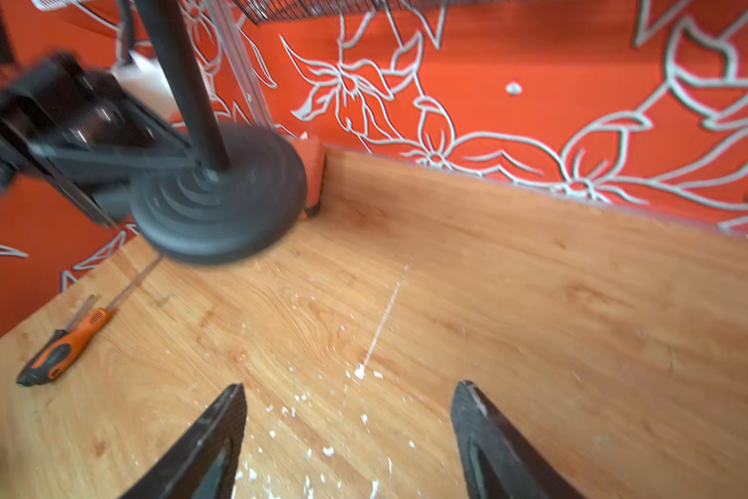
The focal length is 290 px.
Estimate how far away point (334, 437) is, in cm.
29.6
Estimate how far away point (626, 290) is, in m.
0.333
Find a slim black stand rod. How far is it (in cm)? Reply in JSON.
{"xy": [151, 3], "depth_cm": 12.3}
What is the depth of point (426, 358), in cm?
32.9
